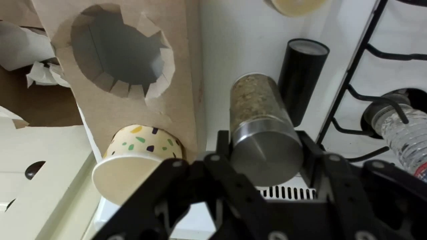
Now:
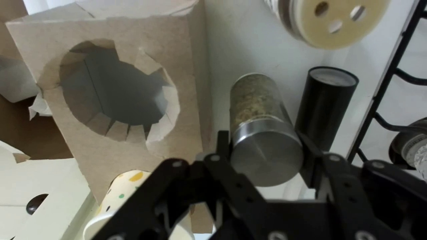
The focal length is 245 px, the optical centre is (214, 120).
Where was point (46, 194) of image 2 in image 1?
[44, 161]
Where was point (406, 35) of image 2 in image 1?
[377, 14]
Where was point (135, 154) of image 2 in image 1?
[135, 110]
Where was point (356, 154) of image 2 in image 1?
[331, 122]
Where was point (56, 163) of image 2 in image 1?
[52, 133]
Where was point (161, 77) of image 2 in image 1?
[159, 39]
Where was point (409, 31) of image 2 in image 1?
[379, 10]
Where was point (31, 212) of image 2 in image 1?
[30, 177]
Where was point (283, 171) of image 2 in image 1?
moved
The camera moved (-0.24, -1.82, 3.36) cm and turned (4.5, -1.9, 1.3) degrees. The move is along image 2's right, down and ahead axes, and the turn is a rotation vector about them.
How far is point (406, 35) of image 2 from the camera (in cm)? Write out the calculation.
Same point in image 1: (377, 14)
Lens distortion: small
Corrected for the turn = (377, 14) rotated by (-4.5, 1.9, -1.3) degrees = (381, 30)
Disparity in x = 381 − 406 = -25 px
Pixels from centre = 381 − 214 = 167 px
Depth = (focal length × move right − pixels from centre × move ahead) ÷ disparity = (245 × (-0.24) − 167 × 3.36) ÷ (-25) = (-58.8 − 561.12) ÷ (-25) = -619.92 ÷ (-25) = 24.8 cm
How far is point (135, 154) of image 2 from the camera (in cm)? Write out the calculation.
Same point in image 1: (135, 110)
Lens distortion: small
Corrected for the turn = (135, 110) rotated by (-4.5, 1.9, -1.3) degrees = (144, 131)
Disparity in y = 131 − 154 = -23 px
Pixels from centre = 131 − 120 = 11 px
Depth = (focal length × move down − pixels from centre × move ahead) ÷ disparity = (245 × (-1.82) − 11 × 3.36) ÷ (-23) = (-445.9 − 36.96) ÷ (-23) = -482.86 ÷ (-23) = 21.0 cm
